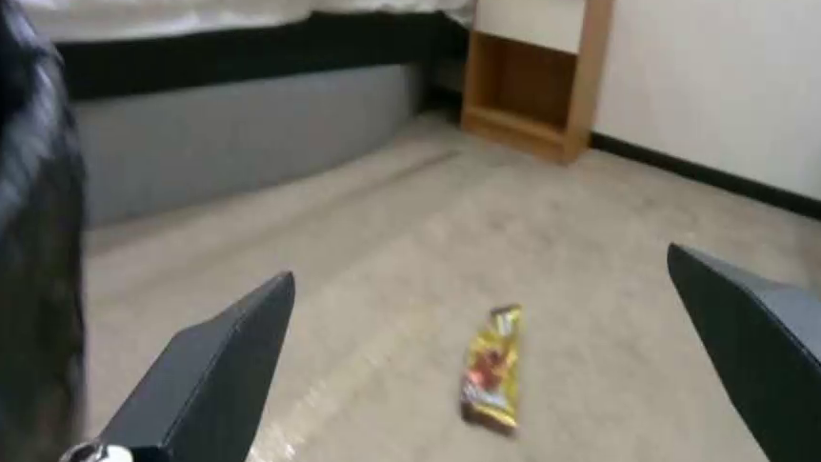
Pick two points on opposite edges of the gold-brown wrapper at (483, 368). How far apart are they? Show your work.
Physical size ≈ 7.4 cm
Opposite edges: (465, 368), (517, 370)
Size in the image = √((517 - 465)² + (370 - 368)²) = 52 px
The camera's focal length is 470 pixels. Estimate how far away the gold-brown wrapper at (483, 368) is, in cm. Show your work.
Distance from the camera = focal length × physical size / size in the image = 470 × 7.4 / 52 = 66.9 cm
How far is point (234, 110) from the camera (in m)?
0.952
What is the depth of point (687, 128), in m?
1.613
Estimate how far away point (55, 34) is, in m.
0.648
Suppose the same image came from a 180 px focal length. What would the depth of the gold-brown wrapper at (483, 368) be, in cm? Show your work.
Distance from the camera = focal length × physical size / size in the image = 180 × 7.4 / 52 = 25.6 cm
